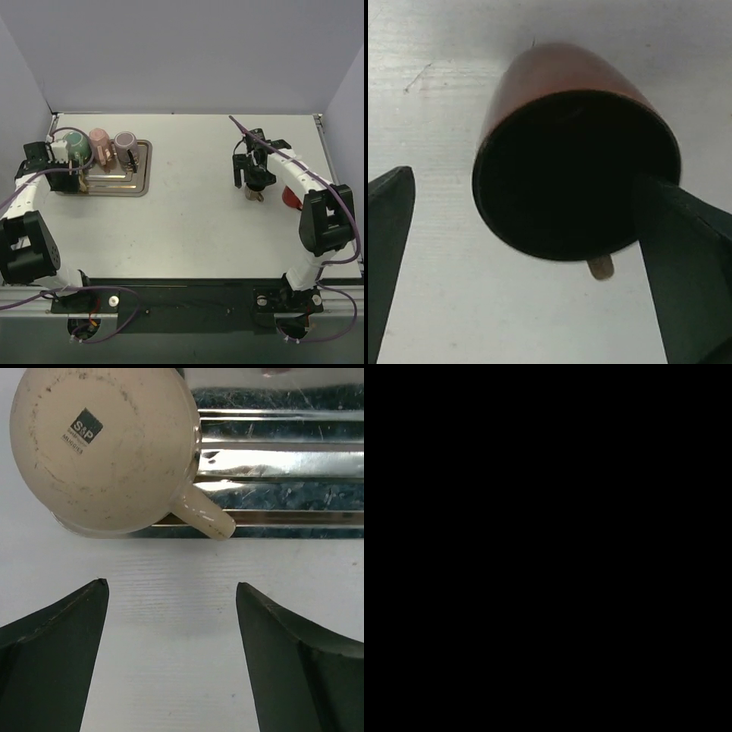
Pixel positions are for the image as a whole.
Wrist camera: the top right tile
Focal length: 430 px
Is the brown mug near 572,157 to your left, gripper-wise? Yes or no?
no
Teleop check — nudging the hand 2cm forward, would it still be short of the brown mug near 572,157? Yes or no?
yes
